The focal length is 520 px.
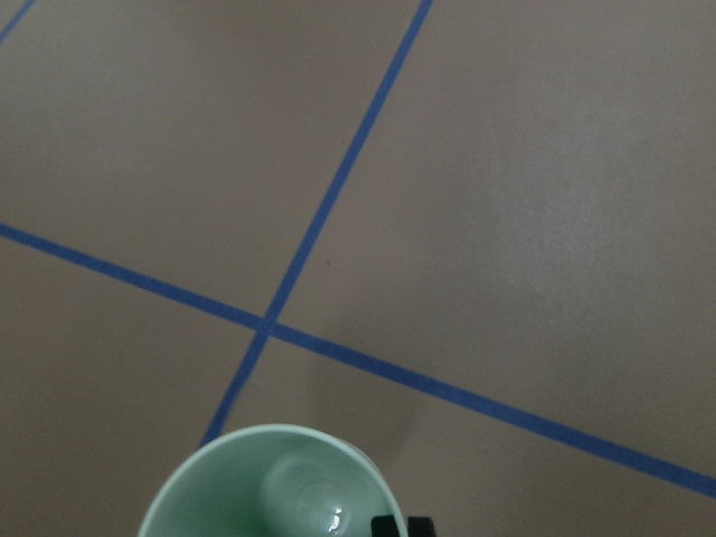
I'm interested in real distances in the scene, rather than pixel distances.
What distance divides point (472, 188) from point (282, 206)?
13.5 cm

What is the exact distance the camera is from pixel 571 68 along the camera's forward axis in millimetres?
384

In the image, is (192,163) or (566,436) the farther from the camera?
(192,163)

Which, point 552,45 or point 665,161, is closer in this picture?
point 665,161

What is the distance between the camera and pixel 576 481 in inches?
11.04

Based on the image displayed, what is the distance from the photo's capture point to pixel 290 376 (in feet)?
1.062

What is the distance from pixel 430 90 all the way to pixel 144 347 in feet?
0.909

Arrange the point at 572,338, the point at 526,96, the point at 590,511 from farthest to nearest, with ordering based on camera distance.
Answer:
1. the point at 526,96
2. the point at 572,338
3. the point at 590,511

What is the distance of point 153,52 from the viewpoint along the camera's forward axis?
0.448 meters

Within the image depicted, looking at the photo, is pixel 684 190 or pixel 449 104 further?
pixel 449 104

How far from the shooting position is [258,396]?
0.321m

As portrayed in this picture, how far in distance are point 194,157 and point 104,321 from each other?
0.139 meters

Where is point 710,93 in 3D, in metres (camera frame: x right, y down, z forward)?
(0.248, -0.122, 0.360)

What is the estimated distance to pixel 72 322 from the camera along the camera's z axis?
0.358m

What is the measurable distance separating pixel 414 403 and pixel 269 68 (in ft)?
0.952

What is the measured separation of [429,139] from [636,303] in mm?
176

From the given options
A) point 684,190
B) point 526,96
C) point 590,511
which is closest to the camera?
point 590,511

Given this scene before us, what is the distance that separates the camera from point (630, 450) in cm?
28.2

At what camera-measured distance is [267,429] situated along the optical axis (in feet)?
0.600

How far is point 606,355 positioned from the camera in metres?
0.303

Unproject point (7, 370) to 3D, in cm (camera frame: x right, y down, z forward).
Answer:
(-23.9, 7.1, 35.1)

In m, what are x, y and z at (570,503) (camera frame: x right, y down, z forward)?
(0.114, 0.127, 0.277)

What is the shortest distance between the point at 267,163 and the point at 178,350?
15.0 centimetres
